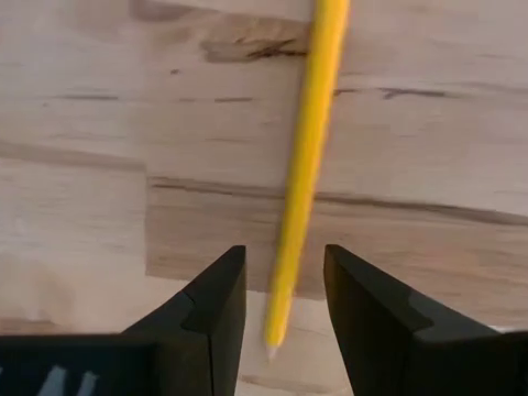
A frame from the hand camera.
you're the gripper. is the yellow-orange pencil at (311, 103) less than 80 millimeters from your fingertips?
yep
